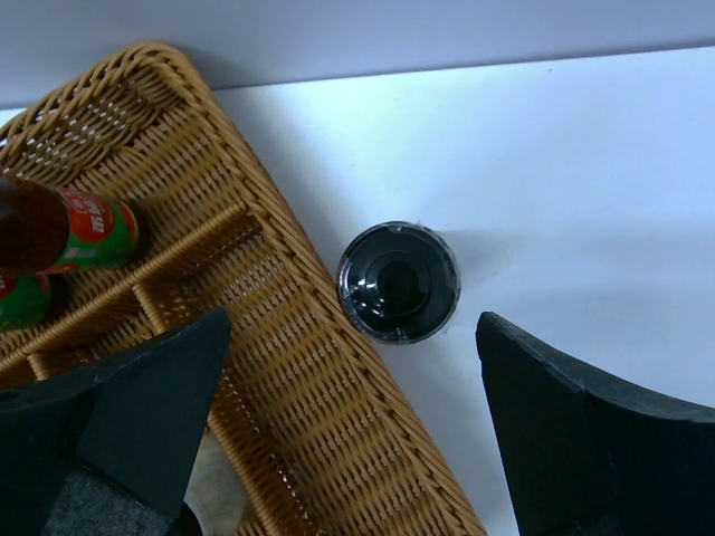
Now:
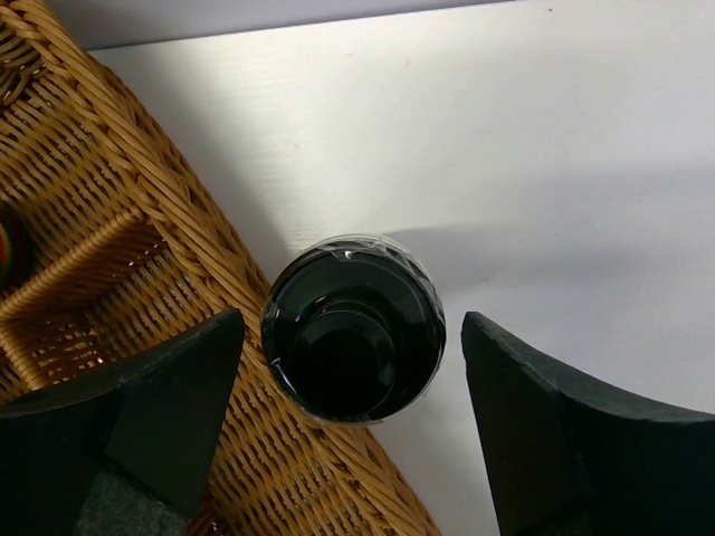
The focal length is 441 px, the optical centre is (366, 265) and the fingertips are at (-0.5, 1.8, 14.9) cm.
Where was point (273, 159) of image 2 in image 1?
[333, 174]
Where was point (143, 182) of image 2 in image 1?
[249, 184]
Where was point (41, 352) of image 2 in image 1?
[161, 306]
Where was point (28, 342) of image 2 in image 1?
[153, 297]
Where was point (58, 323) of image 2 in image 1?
[169, 289]
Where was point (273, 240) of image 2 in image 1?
[330, 235]
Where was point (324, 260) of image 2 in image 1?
[382, 232]
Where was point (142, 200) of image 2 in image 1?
[247, 196]
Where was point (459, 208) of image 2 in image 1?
[478, 215]
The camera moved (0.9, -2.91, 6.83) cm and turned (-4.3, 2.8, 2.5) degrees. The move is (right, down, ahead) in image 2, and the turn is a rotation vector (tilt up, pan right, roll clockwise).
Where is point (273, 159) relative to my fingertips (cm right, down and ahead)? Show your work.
Match in image 1: (333, 174)
Lens distortion: small
With the camera's turn undone = (333, 174) rotated by (4.3, -2.8, -2.5) degrees = (306, 140)
Disparity in x = 306 − 273 = 33 px
Pixels from centre = 306 − 366 = -60 px
Depth = (focal length × move right − pixels from centre × move ahead) / disparity = (441 × 0.9 − (-60) × 6.83) / 33 = (396.9 − (-409.8)) / 33 = 806.7 / 33 = 24.4 cm
Right of the camera = (x − centre x) × depth / focal length = (273 − 366) × 24.4 / 441 = -5.1 cm
Down from the camera = (y − centre y) × depth / focal length = (159 − 265) × 24.4 / 441 = -5.9 cm
Offset = (right, down, depth) − fingertips = (-5.1, -5.9, 24.4) − (-0.5, 1.8, 14.9) = (-4.6, -7.7, 9.5) cm
Is that point where the fingertips would close? no
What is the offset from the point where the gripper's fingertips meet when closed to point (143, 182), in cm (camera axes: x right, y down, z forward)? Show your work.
Match in image 1: (249, 184)
Lens distortion: small
With the camera's turn undone = (249, 184) rotated by (4.3, -2.8, -2.5) degrees = (219, 154)
Disparity in x = 219 − 143 = 76 px
Pixels from centre = 219 − 366 = -147 px
Depth = (focal length × move right − pixels from centre × move ahead) / disparity = (441 × 0.9 − (-147) × 6.83) / 76 = (396.9 − (-1004.01)) / 76 = 1400.91 / 76 = 18.4 cm
Right of the camera = (x − centre x) × depth / focal length = (143 − 366) × 18.4 / 441 = -9.3 cm
Down from the camera = (y − centre y) × depth / focal length = (182 − 265) × 18.4 / 441 = -3.5 cm
Offset = (right, down, depth) − fingertips = (-9.3, -3.5, 18.4) − (-0.5, 1.8, 14.9) = (-8.8, -5.3, 3.5) cm
Is that point where the fingertips would close? no
